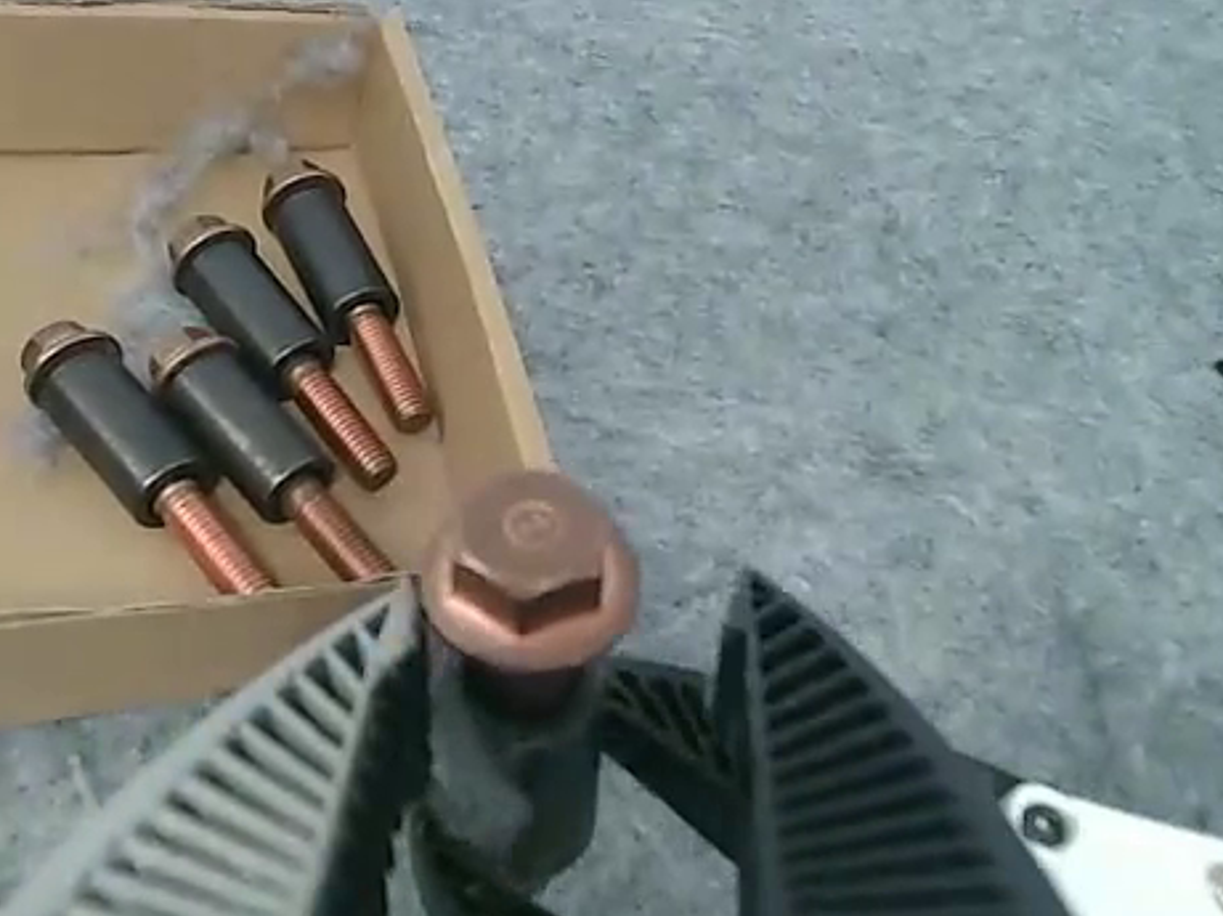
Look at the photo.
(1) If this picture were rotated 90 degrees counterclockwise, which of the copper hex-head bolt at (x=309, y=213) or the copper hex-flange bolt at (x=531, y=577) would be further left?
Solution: the copper hex-head bolt
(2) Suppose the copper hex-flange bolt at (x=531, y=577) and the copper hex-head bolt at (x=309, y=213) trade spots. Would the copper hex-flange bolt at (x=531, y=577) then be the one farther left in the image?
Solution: yes
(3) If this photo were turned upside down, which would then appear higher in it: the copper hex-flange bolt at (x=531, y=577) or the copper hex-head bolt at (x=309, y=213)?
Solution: the copper hex-flange bolt
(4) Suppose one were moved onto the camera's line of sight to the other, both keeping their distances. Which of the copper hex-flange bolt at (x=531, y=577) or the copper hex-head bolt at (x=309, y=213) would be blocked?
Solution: the copper hex-head bolt
